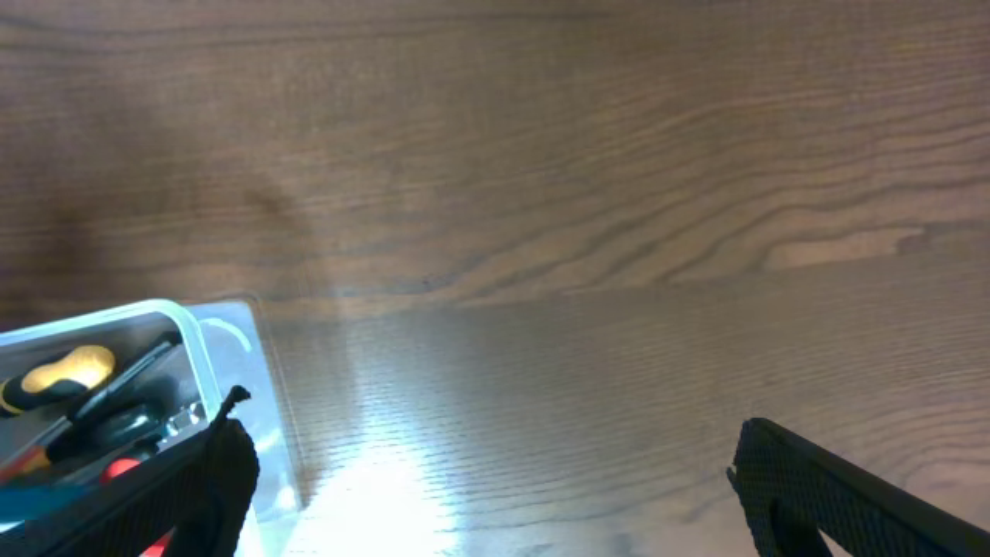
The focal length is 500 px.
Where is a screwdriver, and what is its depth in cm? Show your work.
Position in the image: (59, 379)
Edge pixels: (47, 364), (63, 400)
Size in the image = sqrt((63 - 47)**2 + (400 - 364)**2) = 39 px
Actual size ~ 2.5 cm
Depth = focal length * actual size / size in the image = 500 * 2.5 / 39 = 32.1 cm
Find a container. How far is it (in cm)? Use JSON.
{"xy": [218, 362], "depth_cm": 35.0}
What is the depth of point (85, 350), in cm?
31.9
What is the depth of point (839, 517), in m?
0.07
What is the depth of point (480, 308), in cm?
35.4
